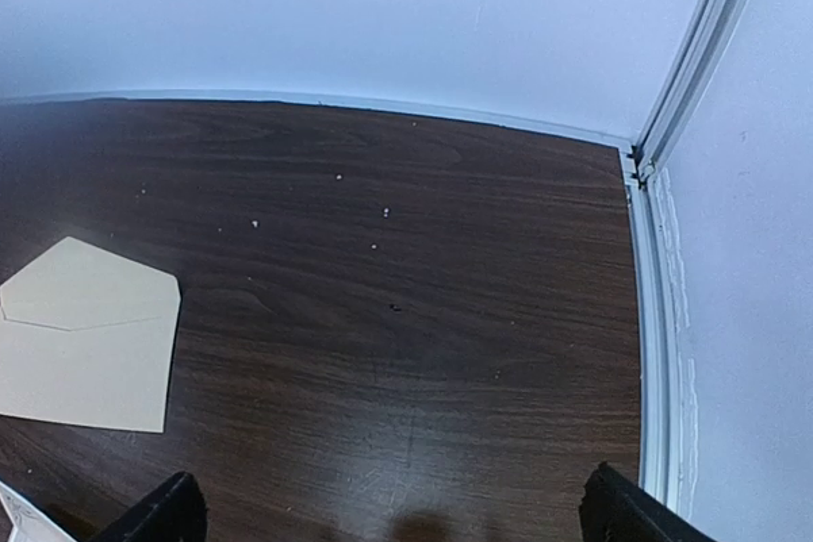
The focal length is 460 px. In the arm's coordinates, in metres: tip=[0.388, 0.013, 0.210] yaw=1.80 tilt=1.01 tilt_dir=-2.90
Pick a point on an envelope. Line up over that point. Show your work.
Envelope: at (84, 330)
Spot straight below the gripper: (402, 522)
Offset right in the image ≈ -0.267 m
Offset up in the image ≈ 0.132 m
Image right, in the arm's axes = (cos(yaw), sin(yaw)) = (cos(1.80), sin(1.80)) = (-0.227, 0.974)
Image up, in the arm's axes = (-sin(yaw), cos(yaw)) = (-0.974, -0.227)
Move = offset right × image right + offset up × image up = -0.267 × (-0.227, 0.974) + 0.132 × (-0.974, -0.227) = (-0.068, -0.290) m
Target = tip + move = (0.388, 0.013) + (-0.068, -0.290) = (0.320, -0.277) m
Distance to move = √((-0.068)² + (-0.290)²) = 0.298 m
Lined up before moving (within 0.02 m)? 0.298 ≥ 0.02, so no
